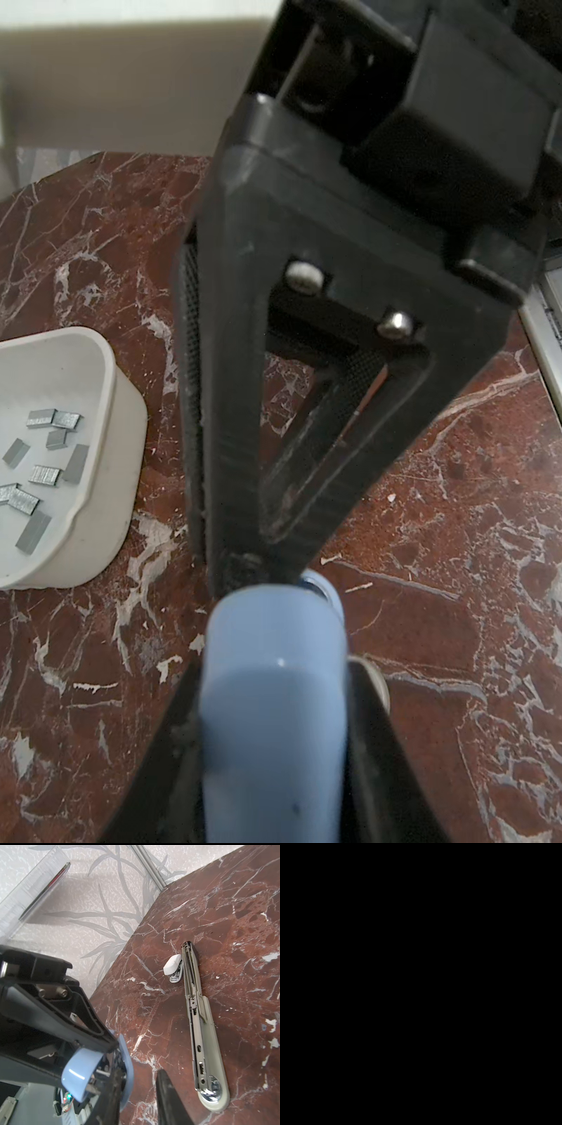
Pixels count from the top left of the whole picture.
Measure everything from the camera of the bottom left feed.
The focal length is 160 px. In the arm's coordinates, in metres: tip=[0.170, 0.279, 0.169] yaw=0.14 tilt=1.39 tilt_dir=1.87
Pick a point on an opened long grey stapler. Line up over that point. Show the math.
Opened long grey stapler: at (202, 1030)
Going straight down, the gripper lands at: (232, 1122)
Error right in the image ≈ 0.010 m (as if seen from straight overhead; perspective puts the point's pixel left of the landing spot)
Error up in the image ≈ 0.094 m
Image right, in the arm's axes = (cos(yaw), sin(yaw)) = (cos(0.14), sin(0.14)) = (0.990, 0.140)
Image up, in the arm's axes = (-sin(yaw), cos(yaw)) = (-0.140, 0.990)
Move = error right × image right + error up × image up = 0.010 × (0.990, 0.140) + 0.094 × (-0.140, 0.990) = (-0.003, 0.094) m
New position = tip + move = (0.170, 0.279) + (-0.003, 0.094) = (0.167, 0.373) m
Distance to move = √((-0.003)² + 0.094²) = 0.094 m
Lined up before the move (within 0.02 m)? 0.094 ≥ 0.02, so no
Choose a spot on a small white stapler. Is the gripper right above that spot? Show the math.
Small white stapler: at (172, 964)
Going straight down, the gripper lands at: (232, 1122)
Error right in the image ≈ 0.001 m
Error up in the image ≈ 0.245 m
Image right, in the arm's axes = (cos(yaw), sin(yaw)) = (cos(0.14), sin(0.14)) = (0.990, 0.140)
Image up, in the arm's axes = (-sin(yaw), cos(yaw)) = (-0.140, 0.990)
Move = error right × image right + error up × image up = 0.001 × (0.990, 0.140) + 0.245 × (-0.140, 0.990) = (-0.033, 0.243) m
New position = tip + move = (0.170, 0.279) + (-0.033, 0.243) = (0.137, 0.522) m
Distance to move = √((-0.033)² + 0.243²) = 0.245 m
Lined up (within 0.02 m)? 0.245 ≥ 0.02, so no
